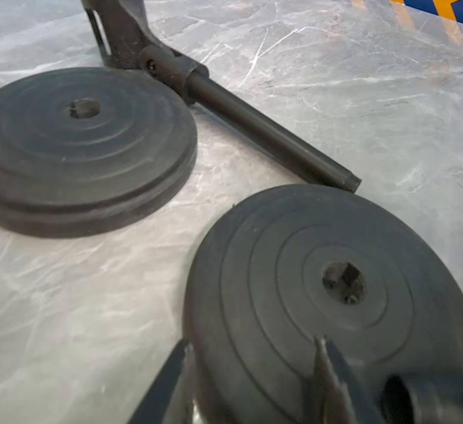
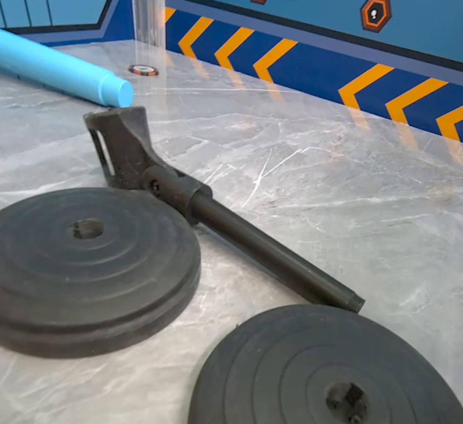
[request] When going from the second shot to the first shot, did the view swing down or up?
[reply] down
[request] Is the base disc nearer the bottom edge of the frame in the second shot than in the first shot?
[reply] yes
